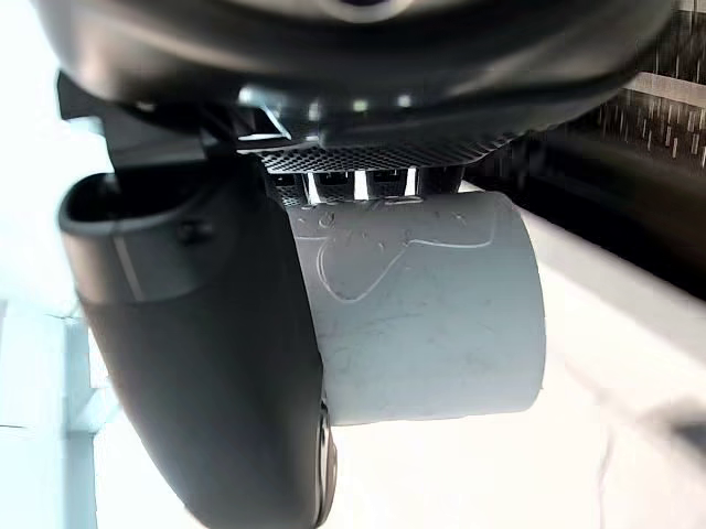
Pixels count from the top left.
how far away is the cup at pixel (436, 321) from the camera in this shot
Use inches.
Roughly 3.2 in
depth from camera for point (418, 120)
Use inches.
Roughly 2.0 in
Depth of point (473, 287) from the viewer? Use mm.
Roughly 83 mm
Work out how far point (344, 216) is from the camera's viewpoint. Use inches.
Roughly 3.8 in
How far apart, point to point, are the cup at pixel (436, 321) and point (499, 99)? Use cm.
Roughly 4.9 cm
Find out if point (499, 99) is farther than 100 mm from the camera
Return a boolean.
False
